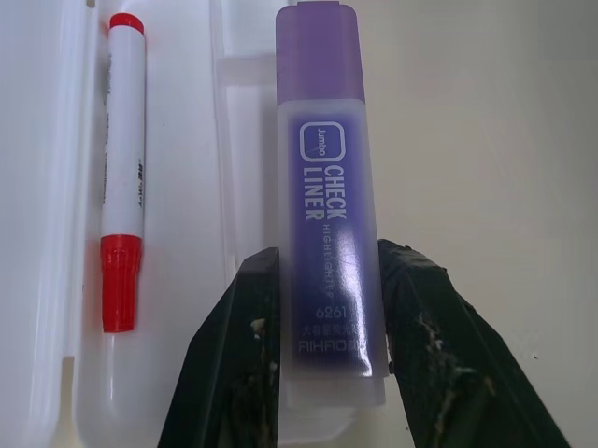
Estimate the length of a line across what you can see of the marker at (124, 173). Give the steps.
Real size: about 1.3 cm
Edges: (106, 172), (143, 174)
Size in the image = sqrt((143 - 106)^2 + (174 - 172)^2) = 37 px
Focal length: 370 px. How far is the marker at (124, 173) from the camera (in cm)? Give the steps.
Depth = focal length * real size / size in the image = 370 * 1.3 / 37 = 13.0 cm
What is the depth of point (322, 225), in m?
0.086
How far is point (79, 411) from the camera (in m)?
0.125
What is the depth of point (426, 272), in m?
0.075
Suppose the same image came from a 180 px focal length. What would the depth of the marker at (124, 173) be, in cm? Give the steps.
Depth = focal length * real size / size in the image = 180 * 1.3 / 37 = 6.3 cm
